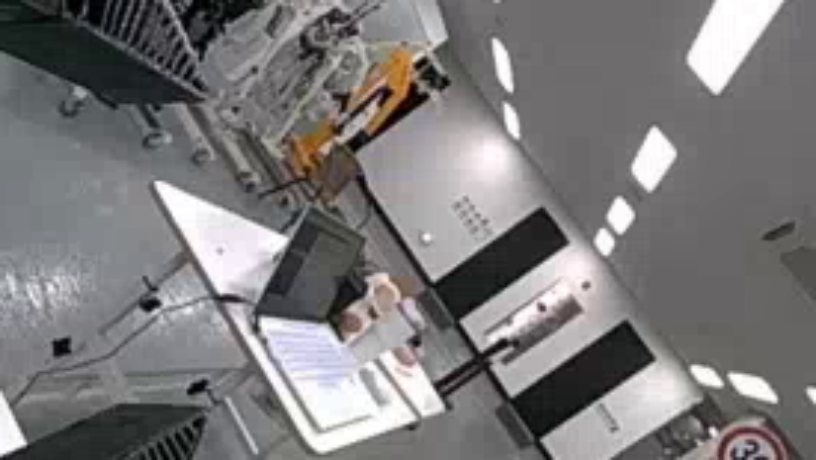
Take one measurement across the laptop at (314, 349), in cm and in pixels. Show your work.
Real size ≈ 38.5 cm
Endpoints: (305, 215), (320, 428)
Apparent size = √((320 − 305)² + (428 − 215)²) = 214 px
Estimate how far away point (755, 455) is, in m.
4.39
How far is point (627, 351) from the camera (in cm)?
935.1
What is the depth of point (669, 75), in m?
4.15
